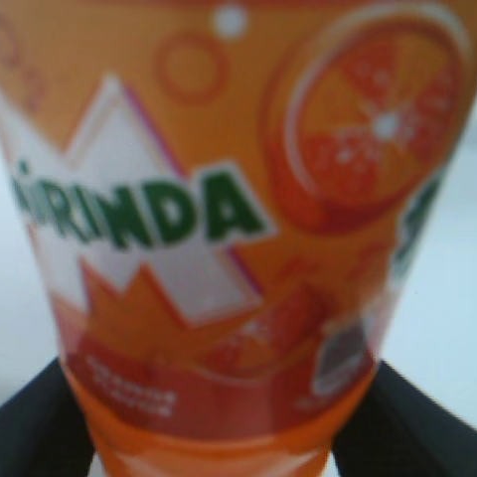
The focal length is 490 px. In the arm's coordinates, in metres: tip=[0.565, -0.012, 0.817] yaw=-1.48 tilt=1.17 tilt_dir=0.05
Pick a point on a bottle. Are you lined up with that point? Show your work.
Bottle: pixel (213, 437)
Spot straight below the gripper: (194, 468)
Gap right in the image ≈ -0.004 m
Gap up in the image ≈ -0.033 m (measured parallel to the ground, though from here the point appears above the landing spot)
Image right, in the arm's axes = (cos(yaw), sin(yaw)) = (cos(-1.48), sin(-1.48)) = (0.091, -0.996)
Image up, in the arm's axes = (-sin(yaw), cos(yaw)) = (0.996, 0.091)
Move = gap right × image right + gap up × image up = -0.004 × (0.091, -0.996) + (-0.033) × (0.996, 0.091) = (-0.033, 0.001) m
Goal = tip + move = (0.565, -0.012) + (-0.033, 0.001) = (0.532, -0.011) m
Distance to move = √((-0.033)² + 0.001²) = 0.033 m
Lined up (within 0.02 m)? 0.033 ≥ 0.02, so no
